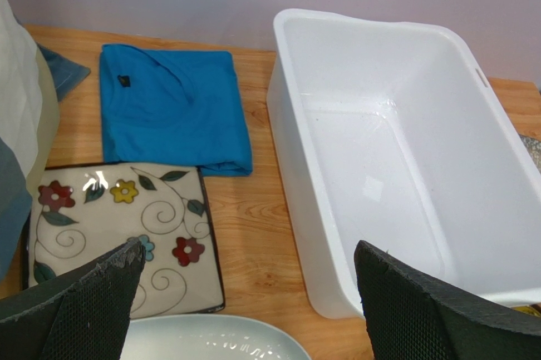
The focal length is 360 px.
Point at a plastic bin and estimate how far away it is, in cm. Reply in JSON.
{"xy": [412, 176], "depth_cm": 60.4}
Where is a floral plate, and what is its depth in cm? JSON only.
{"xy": [102, 204], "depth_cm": 46.1}
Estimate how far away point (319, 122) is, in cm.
61.3
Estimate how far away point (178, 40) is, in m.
0.637
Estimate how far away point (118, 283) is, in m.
0.121
